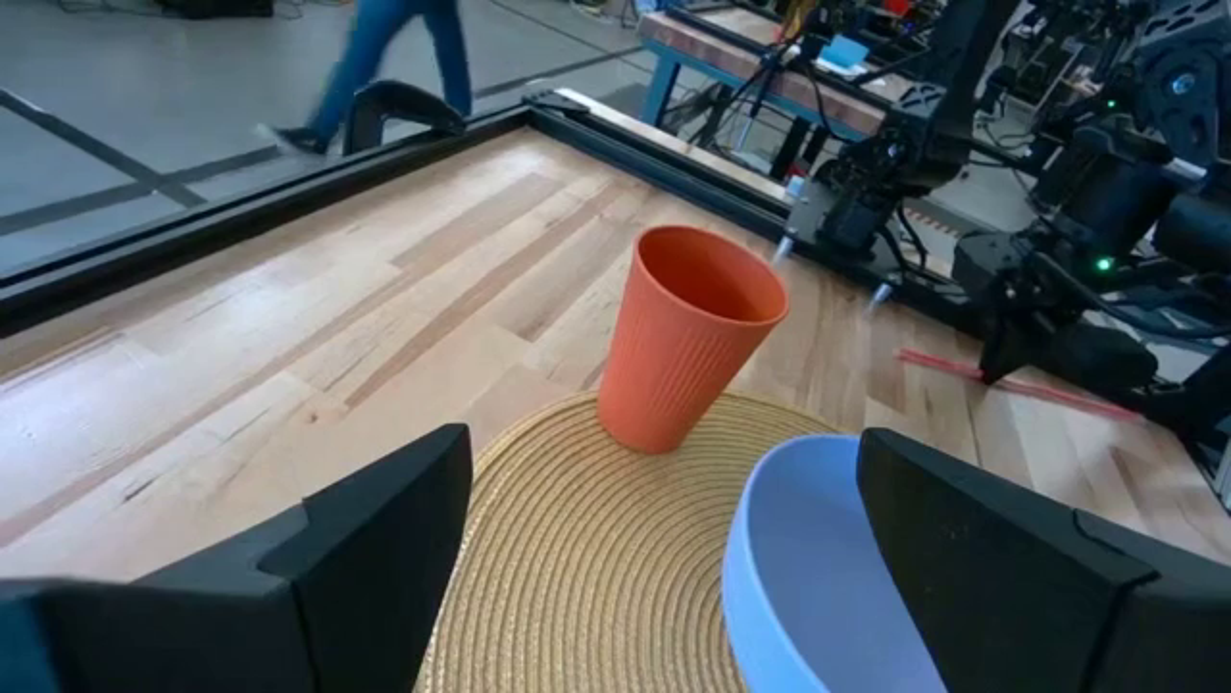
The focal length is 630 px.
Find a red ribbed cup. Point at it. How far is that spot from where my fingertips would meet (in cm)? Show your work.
Where the fingertips would meet: at (677, 461), depth: about 11.0 cm
Red ribbed cup: at (685, 256), depth: about 35.0 cm
Forward = object depth - fingertip depth = 35.0 - 11.0 = 24.0 cm
Right of the fingertips: about 2.7 cm
Down from the fingertips: about -7.3 cm
Distance = sqrt(forward^2 + right^2 + down^2) = sqrt(24.0^2 + 2.7^2 + (-7.3)^2) = 25.2 cm
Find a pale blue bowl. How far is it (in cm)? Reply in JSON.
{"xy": [822, 634], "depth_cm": 30.0}
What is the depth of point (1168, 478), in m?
0.540
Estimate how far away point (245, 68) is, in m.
2.761
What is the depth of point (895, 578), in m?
0.096
